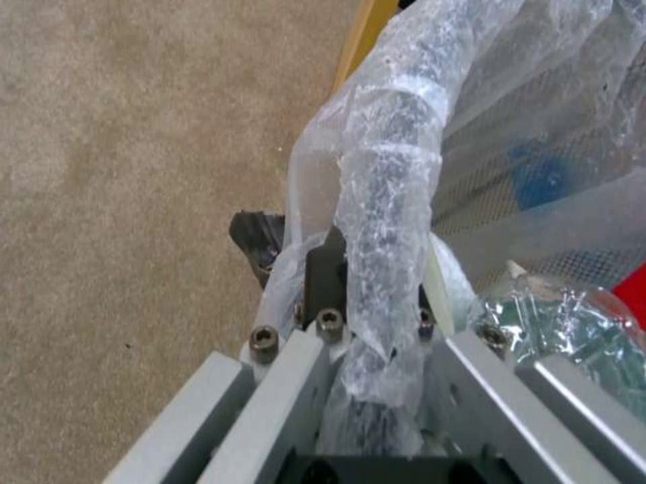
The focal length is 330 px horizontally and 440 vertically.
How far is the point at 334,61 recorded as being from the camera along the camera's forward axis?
0.701 metres

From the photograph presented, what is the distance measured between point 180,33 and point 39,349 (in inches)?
17.20

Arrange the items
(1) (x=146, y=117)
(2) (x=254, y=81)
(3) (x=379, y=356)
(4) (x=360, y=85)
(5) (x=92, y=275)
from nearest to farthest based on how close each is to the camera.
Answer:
1. (3) (x=379, y=356)
2. (4) (x=360, y=85)
3. (5) (x=92, y=275)
4. (1) (x=146, y=117)
5. (2) (x=254, y=81)

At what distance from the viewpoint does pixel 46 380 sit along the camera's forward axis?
0.322 metres

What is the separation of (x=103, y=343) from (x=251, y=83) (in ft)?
1.295

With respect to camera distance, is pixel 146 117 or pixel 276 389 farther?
pixel 146 117

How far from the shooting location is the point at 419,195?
4.18 inches

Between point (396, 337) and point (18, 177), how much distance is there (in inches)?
19.21

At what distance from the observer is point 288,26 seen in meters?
0.693

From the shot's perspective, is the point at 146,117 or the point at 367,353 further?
the point at 146,117

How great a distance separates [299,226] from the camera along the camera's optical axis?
15.7 centimetres

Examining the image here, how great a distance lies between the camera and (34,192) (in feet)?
1.273

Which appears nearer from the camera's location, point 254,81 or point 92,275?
point 92,275

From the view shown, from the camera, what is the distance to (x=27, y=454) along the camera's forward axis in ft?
0.973

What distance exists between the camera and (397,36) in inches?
5.01

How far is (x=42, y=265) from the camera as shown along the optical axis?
361 millimetres

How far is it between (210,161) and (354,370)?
44.8cm

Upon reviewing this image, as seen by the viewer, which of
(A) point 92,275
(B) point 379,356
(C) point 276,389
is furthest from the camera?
(A) point 92,275

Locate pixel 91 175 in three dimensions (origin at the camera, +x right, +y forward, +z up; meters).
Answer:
(-0.298, 0.420, 0.066)

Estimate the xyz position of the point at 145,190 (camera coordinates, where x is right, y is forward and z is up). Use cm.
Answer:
(-23.6, 43.8, 5.4)

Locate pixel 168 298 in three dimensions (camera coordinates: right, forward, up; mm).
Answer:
(-184, 394, -49)

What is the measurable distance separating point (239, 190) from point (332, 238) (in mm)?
385

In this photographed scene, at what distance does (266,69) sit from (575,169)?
538 millimetres
